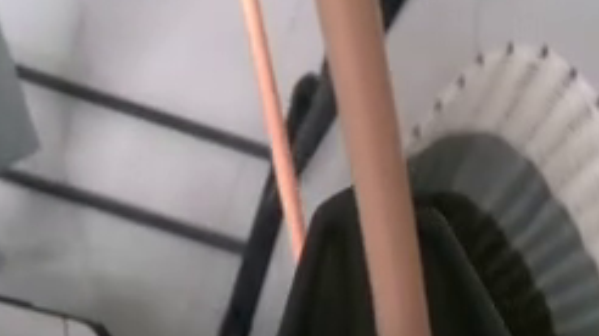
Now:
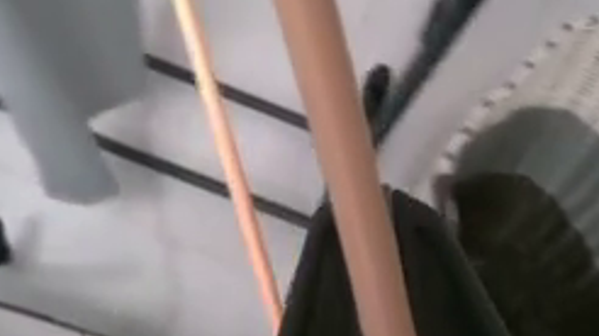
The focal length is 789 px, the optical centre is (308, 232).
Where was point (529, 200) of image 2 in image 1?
[467, 218]
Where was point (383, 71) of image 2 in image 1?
[312, 81]
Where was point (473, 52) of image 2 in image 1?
[409, 52]
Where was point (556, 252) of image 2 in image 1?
[498, 266]
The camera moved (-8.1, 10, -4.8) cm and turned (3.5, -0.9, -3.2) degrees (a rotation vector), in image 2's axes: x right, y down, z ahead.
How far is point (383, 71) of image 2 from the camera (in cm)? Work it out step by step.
In image 1: (312, 81)
Lens distortion: small
Corrected for the turn = (312, 81) rotated by (-3.5, 0.9, 3.2) degrees = (331, 131)
Shift in y = 131 − 71 = 60 px
Pixels from centre = 131 − 232 = -101 px
Depth = (focal length × move down − pixels from centre × move ahead) ÷ shift = (789 × 10 − (-101) × (-4.8)) ÷ 60 = (7890 − 484.8) ÷ 60 = 7405.2 ÷ 60 = 123.4 cm
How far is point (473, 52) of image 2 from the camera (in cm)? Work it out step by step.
In image 1: (409, 52)
Lens distortion: small
Corrected for the turn = (409, 52) rotated by (-3.5, 0.9, 3.2) degrees = (429, 108)
Shift in y = 108 − 52 = 56 px
Pixels from centre = 108 − 232 = -124 px
Depth = (focal length × move down − pixels from centre × move ahead) ÷ shift = (789 × 10 − (-124) × (-4.8)) ÷ 56 = (7890 − 595.2) ÷ 56 = 7294.8 ÷ 56 = 130.3 cm
